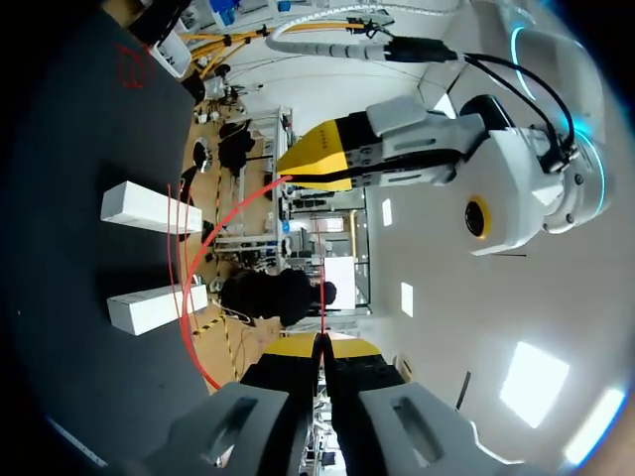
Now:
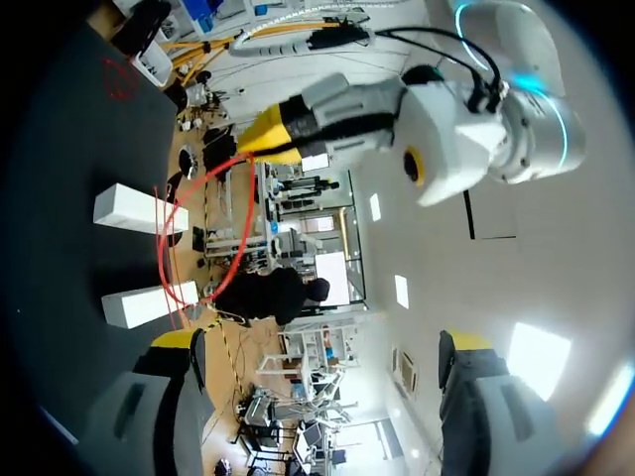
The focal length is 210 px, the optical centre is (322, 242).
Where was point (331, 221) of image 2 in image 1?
[341, 222]
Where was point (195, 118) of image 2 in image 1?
[212, 111]
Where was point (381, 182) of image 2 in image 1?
[394, 188]
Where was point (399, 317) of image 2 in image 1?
[402, 325]
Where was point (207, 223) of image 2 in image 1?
[218, 218]
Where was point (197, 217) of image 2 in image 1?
[208, 211]
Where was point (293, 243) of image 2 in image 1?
[302, 243]
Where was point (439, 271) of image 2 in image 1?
[446, 282]
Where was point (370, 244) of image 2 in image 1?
[379, 249]
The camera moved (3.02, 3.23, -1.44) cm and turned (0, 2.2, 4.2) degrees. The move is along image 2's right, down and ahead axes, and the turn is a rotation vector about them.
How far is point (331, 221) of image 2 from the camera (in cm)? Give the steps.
In image 1: (341, 222)
Lens distortion: small
Without the rotation = (341, 222) rotated by (0, -2.2, -4.2) degrees = (331, 221)
Disparity in x = 331 - 331 = 0 px, too small to triangulate
Depth ~ 588.7 cm
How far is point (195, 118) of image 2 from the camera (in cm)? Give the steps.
In image 1: (212, 111)
Lens distortion: too large to triangulate
Depth ~ 171.0 cm
